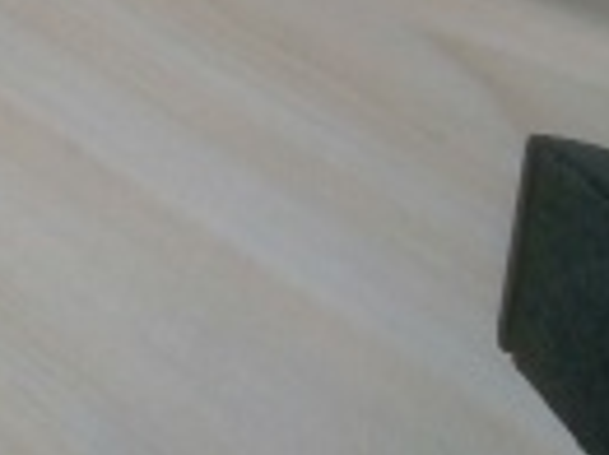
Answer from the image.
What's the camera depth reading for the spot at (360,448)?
187 millimeters.
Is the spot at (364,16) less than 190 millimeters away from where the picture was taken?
Nope.
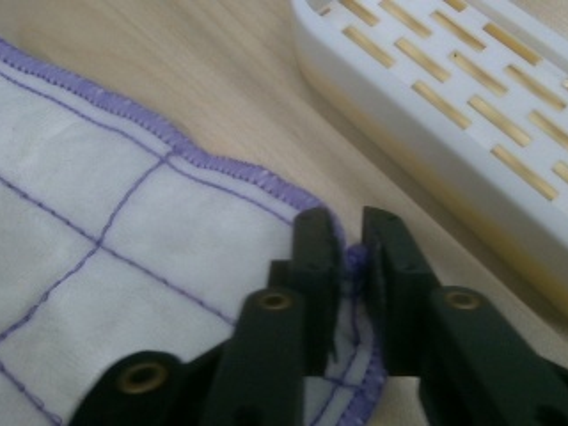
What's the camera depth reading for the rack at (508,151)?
110 millimeters.
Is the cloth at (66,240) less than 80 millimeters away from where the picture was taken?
Nope.
